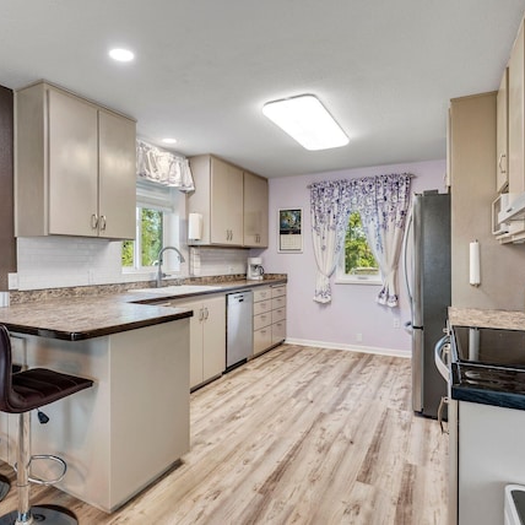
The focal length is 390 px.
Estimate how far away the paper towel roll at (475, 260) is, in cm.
253.3
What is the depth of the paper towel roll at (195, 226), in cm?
409.4
